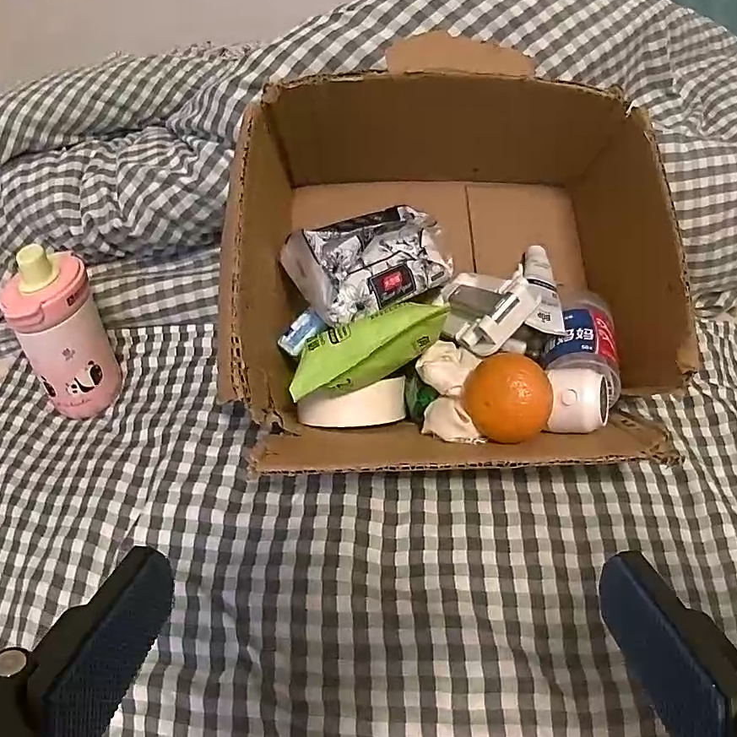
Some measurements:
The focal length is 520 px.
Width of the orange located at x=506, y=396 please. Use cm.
5.3 centimetres

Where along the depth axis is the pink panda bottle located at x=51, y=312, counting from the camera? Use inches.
13.7 inches

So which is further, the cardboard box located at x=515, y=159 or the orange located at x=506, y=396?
The cardboard box

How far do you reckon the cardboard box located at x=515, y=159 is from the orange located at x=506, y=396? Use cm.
23.9 centimetres

